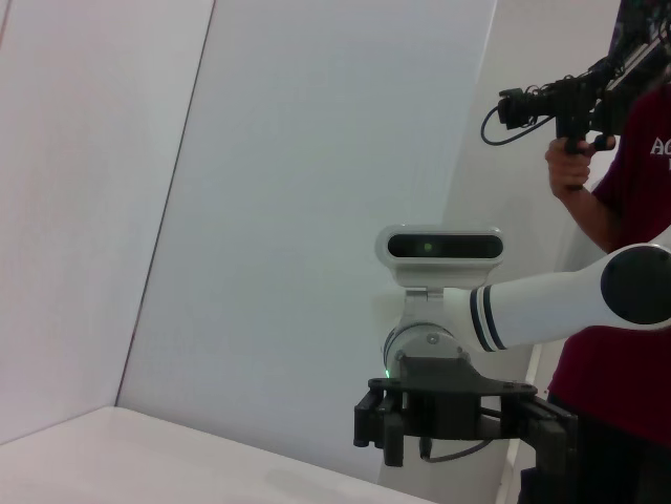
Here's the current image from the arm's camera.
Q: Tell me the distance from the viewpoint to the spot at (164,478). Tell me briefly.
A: 72.2 centimeters.
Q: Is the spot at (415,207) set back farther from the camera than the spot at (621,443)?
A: No
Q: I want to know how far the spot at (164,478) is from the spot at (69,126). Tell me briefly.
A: Around 39.5 centimeters, point to point.
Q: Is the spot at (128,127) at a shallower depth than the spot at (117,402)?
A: Yes
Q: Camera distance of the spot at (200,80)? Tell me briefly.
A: Estimated at 89.4 centimeters.
